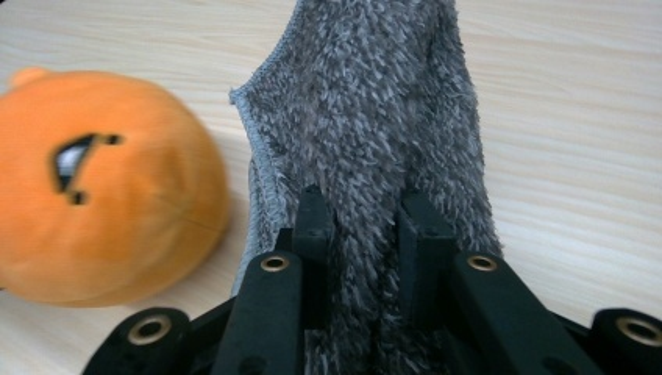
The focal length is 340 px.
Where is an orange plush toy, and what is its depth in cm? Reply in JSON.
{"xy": [116, 197], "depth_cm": 14.8}
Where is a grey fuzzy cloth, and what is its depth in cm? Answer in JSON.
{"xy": [355, 103], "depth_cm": 9.2}
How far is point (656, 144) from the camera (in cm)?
20.9
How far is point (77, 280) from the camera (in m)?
0.149
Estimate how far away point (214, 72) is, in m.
0.321
